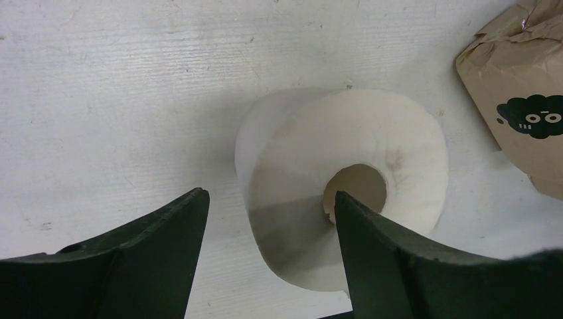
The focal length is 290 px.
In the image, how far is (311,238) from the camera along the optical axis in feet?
0.476

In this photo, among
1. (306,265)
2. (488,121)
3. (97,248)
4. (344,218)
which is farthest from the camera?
(488,121)

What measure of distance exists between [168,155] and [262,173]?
0.118m

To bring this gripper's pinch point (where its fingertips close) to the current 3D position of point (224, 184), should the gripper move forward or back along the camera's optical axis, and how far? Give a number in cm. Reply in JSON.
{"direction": "forward", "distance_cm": 8.4}

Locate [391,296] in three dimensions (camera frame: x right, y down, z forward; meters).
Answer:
(0.028, 0.034, 0.072)

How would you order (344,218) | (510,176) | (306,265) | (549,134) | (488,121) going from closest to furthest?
(344,218)
(306,265)
(549,134)
(488,121)
(510,176)

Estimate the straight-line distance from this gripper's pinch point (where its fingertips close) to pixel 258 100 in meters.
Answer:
0.100

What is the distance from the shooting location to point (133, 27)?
194 mm

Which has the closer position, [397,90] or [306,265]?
[306,265]

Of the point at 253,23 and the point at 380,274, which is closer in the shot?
the point at 380,274

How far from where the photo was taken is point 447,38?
242 mm

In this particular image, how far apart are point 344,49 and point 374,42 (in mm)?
26

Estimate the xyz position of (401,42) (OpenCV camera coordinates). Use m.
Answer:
(0.100, -0.099, 0.235)

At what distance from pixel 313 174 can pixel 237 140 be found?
3.95 inches

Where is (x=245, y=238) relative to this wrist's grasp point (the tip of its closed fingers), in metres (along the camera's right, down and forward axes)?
(-0.025, 0.049, 0.100)

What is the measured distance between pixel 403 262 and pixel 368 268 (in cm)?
2.7

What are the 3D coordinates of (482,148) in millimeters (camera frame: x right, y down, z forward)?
(197, -14, 277)

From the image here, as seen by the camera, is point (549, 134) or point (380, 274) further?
point (549, 134)

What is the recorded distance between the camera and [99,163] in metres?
0.211

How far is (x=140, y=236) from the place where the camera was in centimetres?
8.4

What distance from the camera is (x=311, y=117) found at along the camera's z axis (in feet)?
0.425

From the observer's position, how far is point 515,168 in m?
0.291

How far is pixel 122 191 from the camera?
0.718 ft

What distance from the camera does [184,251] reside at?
114 mm

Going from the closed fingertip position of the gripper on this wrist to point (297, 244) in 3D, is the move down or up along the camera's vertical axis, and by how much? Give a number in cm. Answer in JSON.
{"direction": "down", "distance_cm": 2.4}

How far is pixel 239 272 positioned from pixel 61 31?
0.224 meters

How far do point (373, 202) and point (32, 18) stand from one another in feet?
0.782
